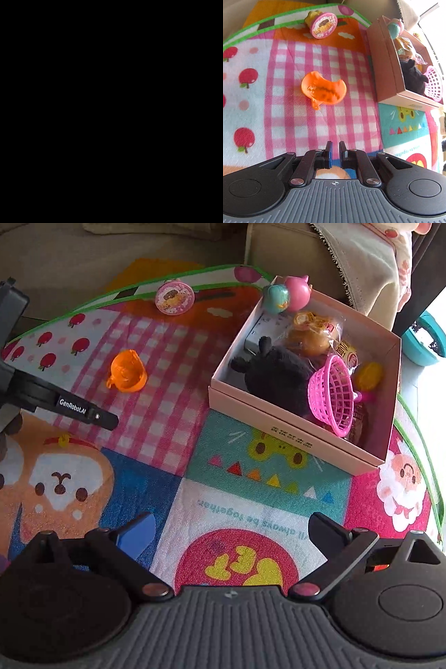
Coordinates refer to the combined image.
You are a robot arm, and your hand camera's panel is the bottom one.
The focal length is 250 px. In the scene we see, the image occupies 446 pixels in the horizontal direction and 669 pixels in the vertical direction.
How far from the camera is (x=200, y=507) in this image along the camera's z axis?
0.275 m

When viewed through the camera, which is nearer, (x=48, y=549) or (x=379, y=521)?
(x=48, y=549)

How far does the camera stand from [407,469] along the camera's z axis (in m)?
0.315

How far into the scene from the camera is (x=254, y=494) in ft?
0.940

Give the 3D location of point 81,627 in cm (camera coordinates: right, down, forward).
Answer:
(-2.9, 3.7, 3.6)

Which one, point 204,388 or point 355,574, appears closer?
point 355,574

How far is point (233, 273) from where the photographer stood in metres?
0.368

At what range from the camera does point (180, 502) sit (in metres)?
0.273

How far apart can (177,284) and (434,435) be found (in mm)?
500

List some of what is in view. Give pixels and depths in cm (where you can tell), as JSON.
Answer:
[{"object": "teal bowl", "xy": [425, 343]}, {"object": "black plush", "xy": [275, 373]}, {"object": "sofa", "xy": [278, 243]}, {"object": "pink cardboard box", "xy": [295, 436], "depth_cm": 27.7}, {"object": "pink basket", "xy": [331, 394]}]

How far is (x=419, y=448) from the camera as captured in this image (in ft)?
1.076

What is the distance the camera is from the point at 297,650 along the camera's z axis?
3.5cm

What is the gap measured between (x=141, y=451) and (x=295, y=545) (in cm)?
21.2

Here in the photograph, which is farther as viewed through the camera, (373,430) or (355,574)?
(373,430)

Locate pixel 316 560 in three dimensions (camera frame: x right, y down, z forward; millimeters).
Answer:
(118, 141, 276)

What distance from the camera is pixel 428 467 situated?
1.059ft

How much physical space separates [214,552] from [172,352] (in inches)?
9.98

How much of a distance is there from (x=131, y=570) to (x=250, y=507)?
230 millimetres
